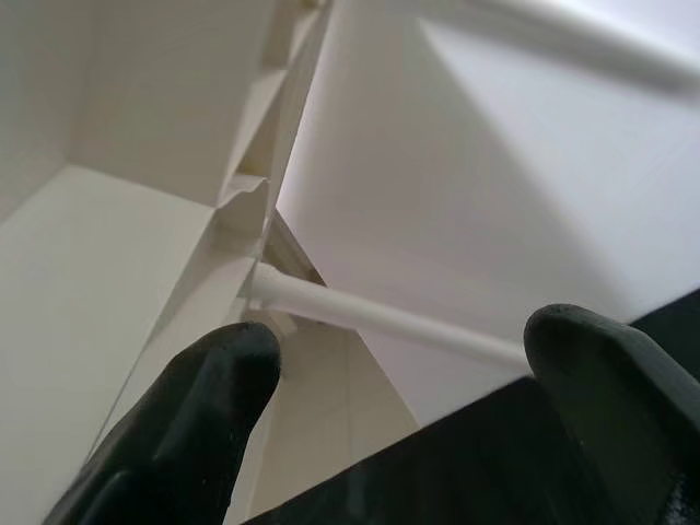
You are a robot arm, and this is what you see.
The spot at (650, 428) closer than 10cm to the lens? yes
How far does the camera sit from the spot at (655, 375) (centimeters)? around 6.7cm
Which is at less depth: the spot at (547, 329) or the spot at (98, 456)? the spot at (98, 456)
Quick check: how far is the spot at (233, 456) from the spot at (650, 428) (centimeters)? around 6.8cm
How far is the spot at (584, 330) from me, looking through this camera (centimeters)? around 8.2cm
